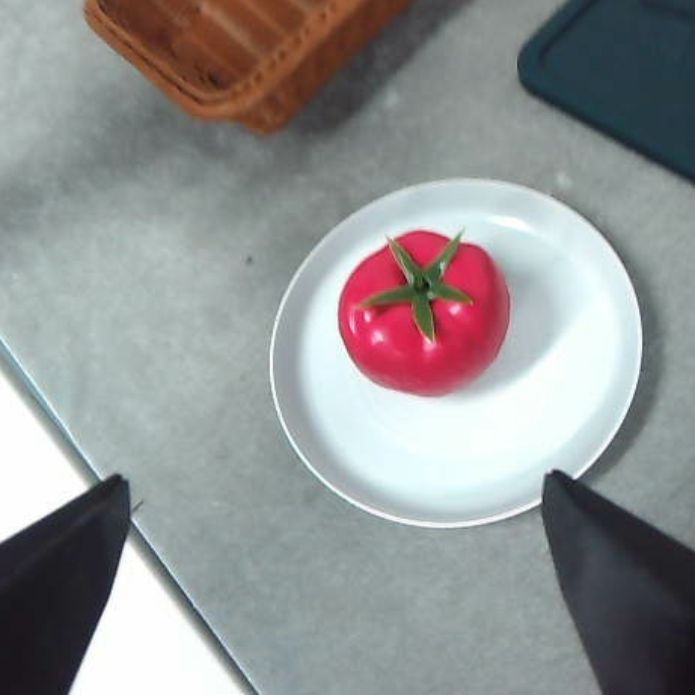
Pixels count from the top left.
**Determine the physical width of the plate. A rough figure will do. Tell me briefly.**
Roughly 0.19 m.

**Depth to the tomato, please. A rough figure will do. Tell me briefly.**
I'd say 0.30 m.

**Quick check: how far is the tomato at x=425, y=317 from the plate at x=566, y=409? A rough figure will do. Tell me briefly.**
That's roughly 0.09 m.

**How far does the camera sit from the plate? A rough figure will do. Tell me briefly.**
It's roughly 0.32 m from the lens.

